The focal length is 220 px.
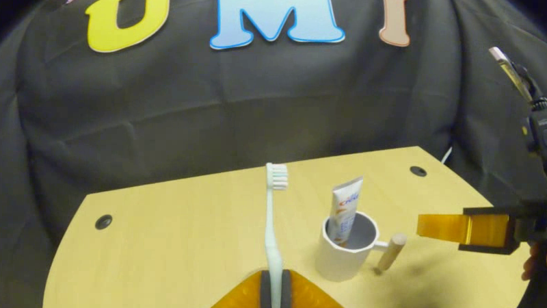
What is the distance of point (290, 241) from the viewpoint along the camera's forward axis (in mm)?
373

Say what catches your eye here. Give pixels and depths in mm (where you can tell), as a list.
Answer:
- desktop (167,253): 342 mm
- cup (345,250): 242 mm
- toothpaste (345,208): 252 mm
- toothbrush (273,233)

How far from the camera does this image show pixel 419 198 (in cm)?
46.0

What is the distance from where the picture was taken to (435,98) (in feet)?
2.318

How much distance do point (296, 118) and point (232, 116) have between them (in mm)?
198

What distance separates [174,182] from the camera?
560 mm

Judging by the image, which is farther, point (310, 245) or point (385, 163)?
point (385, 163)

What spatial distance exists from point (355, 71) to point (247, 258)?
68.8cm

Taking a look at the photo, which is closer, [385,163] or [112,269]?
[112,269]

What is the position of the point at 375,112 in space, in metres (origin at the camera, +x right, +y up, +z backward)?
(0.364, 0.179, -0.718)

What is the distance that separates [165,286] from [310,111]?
2.144 ft

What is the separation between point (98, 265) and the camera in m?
0.289

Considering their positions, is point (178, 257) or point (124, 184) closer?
point (178, 257)

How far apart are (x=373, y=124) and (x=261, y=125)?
40.3 cm

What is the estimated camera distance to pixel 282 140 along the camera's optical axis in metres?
0.703

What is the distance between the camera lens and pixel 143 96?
0.561 m

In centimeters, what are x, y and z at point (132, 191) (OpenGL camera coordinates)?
(-40.9, -10.7, -52.9)

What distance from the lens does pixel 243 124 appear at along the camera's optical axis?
66.2cm
